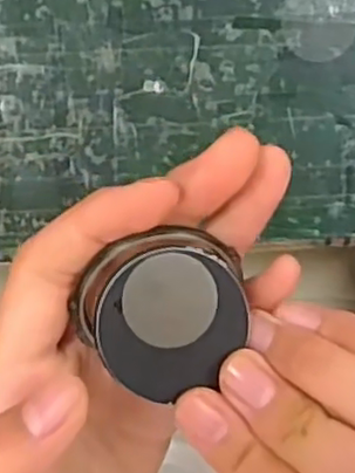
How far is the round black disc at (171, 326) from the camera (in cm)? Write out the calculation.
Opposite edges: (94, 326), (249, 326)
Physical size ~ 4.0 cm
Size in the image = 249 - 94 = 155 px
Focal length ~ 750 px
Distance from the camera = focal length * physical size / size in the image = 750 * 4.0 / 155 = 19.4 cm
